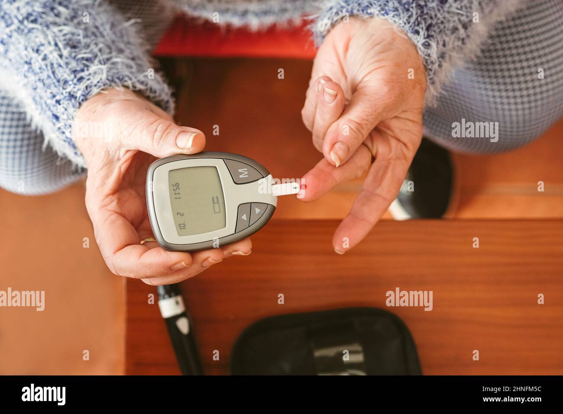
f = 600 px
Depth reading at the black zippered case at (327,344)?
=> 0.479 m
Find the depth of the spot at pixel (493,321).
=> 0.485 m
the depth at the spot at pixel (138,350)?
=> 0.467 m
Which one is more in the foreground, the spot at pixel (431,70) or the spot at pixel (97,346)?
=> the spot at pixel (431,70)
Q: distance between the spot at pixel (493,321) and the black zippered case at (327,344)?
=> 0.137 m
